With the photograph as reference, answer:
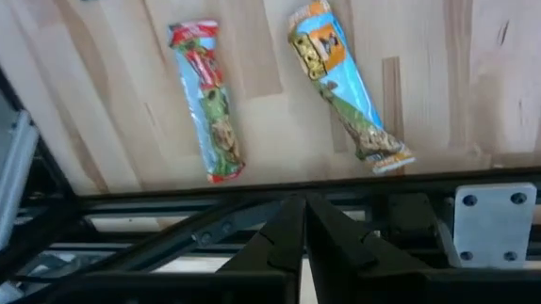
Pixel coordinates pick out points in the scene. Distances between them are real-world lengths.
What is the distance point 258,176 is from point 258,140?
0.037 m

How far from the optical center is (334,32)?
20.5 cm

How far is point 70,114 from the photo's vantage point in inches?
12.29

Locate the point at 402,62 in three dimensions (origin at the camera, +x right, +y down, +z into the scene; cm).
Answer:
(9.2, -6.2, 21.1)

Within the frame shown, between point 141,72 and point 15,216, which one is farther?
point 15,216

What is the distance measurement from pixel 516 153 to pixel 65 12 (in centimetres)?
37.6

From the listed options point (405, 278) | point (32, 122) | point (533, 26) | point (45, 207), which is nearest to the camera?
point (405, 278)

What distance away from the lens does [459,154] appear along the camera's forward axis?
229 millimetres

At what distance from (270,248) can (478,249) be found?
0.776 feet

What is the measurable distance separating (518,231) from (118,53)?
347 millimetres

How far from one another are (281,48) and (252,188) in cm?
13.0

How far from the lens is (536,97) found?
0.199 meters

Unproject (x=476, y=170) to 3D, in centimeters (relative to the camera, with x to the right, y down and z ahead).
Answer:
(16.0, 1.5, 23.1)

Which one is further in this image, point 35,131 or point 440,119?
point 35,131

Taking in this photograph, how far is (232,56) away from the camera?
0.795 ft

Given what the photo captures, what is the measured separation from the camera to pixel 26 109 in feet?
1.064

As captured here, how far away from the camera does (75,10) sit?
26.0 cm

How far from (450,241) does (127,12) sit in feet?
0.937

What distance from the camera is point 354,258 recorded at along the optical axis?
0.063 m

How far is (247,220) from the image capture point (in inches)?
10.37

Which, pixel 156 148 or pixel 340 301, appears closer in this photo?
pixel 340 301

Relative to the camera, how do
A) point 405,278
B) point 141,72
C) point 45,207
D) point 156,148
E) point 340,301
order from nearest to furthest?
1. point 405,278
2. point 340,301
3. point 141,72
4. point 156,148
5. point 45,207

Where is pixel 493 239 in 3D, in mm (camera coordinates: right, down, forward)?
(169, 67, 224)
